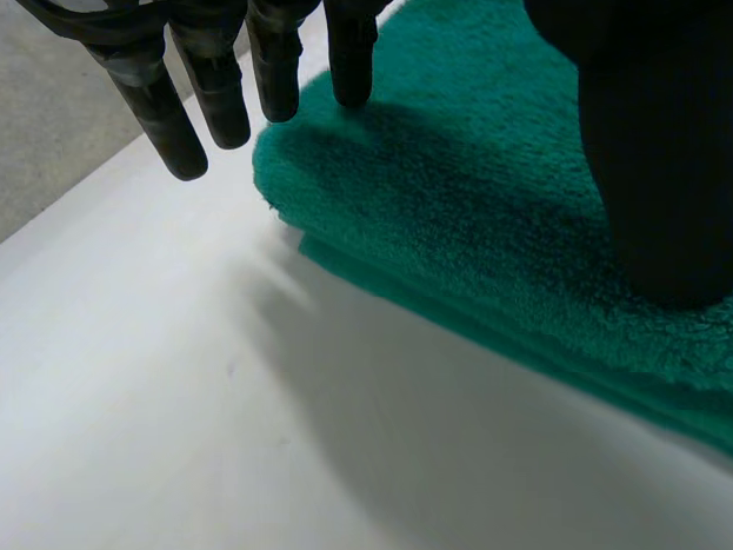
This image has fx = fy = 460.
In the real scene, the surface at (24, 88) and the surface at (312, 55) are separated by 339 mm, point to point.
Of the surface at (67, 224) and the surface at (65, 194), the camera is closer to the surface at (67, 224).
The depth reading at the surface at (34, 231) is 512 mm.
